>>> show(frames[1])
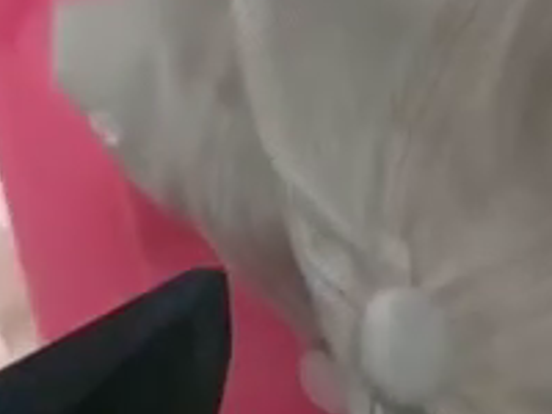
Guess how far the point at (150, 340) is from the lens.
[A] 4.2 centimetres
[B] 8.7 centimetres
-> B
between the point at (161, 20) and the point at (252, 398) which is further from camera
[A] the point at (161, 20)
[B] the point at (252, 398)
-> B
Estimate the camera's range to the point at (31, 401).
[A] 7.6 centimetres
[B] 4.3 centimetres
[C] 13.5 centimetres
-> A
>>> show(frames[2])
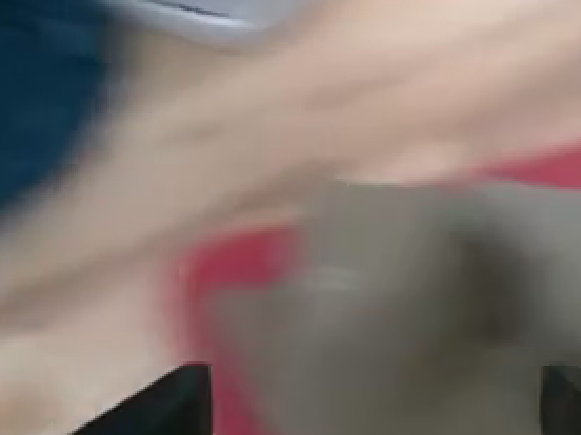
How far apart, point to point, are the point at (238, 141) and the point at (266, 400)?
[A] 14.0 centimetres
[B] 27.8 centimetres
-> A
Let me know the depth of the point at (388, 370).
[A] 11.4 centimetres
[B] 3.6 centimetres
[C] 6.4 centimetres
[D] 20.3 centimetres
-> D
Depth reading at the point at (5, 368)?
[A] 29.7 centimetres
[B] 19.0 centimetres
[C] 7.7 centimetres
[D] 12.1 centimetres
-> A
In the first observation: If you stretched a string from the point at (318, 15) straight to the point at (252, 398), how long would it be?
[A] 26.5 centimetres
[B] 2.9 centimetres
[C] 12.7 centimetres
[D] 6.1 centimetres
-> C
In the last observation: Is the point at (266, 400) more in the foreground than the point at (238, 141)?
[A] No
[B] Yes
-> B
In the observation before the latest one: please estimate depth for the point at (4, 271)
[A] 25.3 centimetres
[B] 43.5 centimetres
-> A
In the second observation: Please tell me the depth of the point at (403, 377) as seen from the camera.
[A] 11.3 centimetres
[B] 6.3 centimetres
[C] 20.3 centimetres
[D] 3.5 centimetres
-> C
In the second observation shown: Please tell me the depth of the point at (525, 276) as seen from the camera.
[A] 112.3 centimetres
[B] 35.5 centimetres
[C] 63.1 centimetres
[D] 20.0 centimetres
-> D
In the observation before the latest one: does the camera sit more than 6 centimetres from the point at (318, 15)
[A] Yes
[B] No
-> A
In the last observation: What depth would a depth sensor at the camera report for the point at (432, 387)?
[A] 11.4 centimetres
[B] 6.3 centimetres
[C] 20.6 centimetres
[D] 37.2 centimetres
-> C
